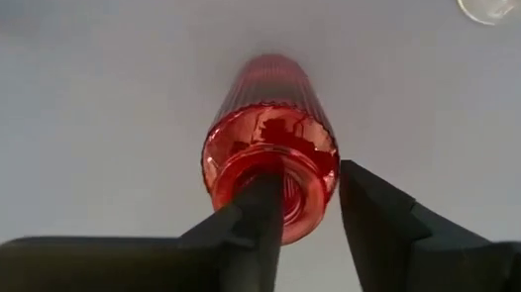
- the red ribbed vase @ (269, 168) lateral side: Left.
